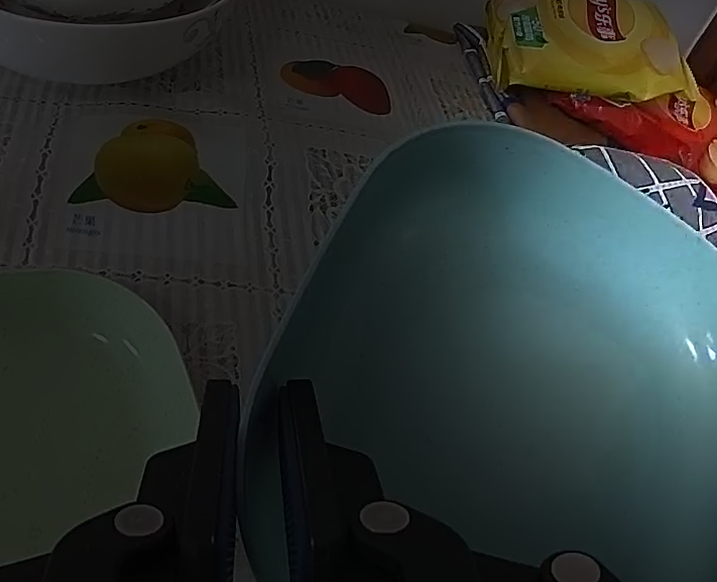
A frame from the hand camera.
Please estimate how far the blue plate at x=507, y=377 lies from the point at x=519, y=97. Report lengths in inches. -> about 14.9 in
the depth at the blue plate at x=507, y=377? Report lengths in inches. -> about 6.6 in
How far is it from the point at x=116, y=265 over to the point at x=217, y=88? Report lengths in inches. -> about 6.0 in
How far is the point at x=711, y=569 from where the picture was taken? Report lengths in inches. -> about 5.6 in
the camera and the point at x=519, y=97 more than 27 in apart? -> no
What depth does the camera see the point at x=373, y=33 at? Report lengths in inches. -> about 19.0 in
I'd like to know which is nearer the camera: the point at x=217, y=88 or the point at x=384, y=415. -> the point at x=384, y=415
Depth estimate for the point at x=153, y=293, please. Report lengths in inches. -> about 10.8 in
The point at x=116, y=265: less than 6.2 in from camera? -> no
